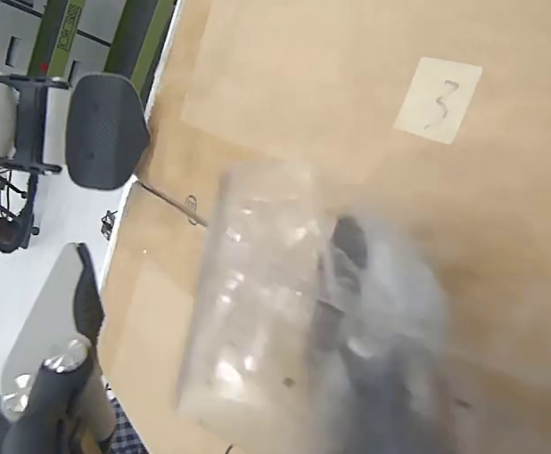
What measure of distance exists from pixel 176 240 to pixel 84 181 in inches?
2.32

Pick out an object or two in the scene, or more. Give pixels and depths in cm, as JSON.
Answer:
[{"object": "small paper label", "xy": [440, 101], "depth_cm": 11.7}]

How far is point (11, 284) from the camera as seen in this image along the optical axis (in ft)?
9.356

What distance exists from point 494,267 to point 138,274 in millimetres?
178

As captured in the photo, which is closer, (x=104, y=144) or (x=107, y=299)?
(x=104, y=144)

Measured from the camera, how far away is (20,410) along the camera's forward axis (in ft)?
0.233

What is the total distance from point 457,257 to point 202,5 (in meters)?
0.170

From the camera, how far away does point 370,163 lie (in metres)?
0.130

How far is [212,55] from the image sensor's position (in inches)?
7.65

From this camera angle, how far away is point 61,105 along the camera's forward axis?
205 millimetres

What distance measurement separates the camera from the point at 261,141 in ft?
0.540

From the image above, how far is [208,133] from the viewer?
0.623 feet

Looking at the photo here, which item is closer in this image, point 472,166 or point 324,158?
point 472,166

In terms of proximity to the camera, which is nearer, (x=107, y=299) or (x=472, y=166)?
(x=472, y=166)

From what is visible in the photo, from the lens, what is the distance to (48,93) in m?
0.205

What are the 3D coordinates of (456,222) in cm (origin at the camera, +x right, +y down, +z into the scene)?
(4.4, -0.1, 11.0)

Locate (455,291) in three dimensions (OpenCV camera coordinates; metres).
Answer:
(0.043, 0.016, 0.107)

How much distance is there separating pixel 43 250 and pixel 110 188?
2762mm
